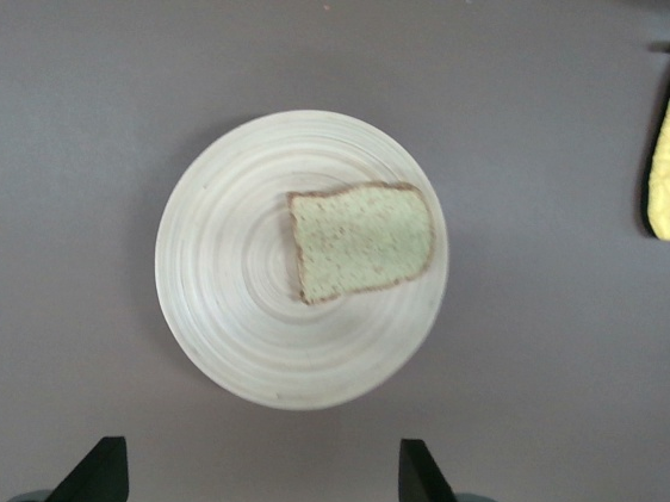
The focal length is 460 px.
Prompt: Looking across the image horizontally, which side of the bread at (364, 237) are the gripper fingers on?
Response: left

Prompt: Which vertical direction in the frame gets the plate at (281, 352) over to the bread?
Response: up

